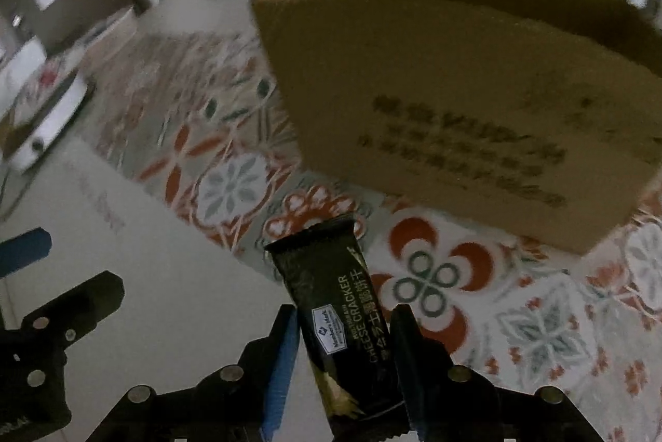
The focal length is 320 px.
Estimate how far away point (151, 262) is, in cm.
24.0
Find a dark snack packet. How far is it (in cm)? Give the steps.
Pixel: (321, 264)
Endpoints: (307, 349), (385, 322)
Size in the image = √((385 - 307)² + (349 - 322)²) = 83 px
Actual size ≈ 2.9 cm
Depth = focal length · actual size / size in the image = 320 · 2.9 / 83 = 11.2 cm
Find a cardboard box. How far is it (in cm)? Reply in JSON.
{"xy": [462, 76], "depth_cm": 11.9}
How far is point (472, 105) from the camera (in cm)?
13.0
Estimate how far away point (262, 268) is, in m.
0.223
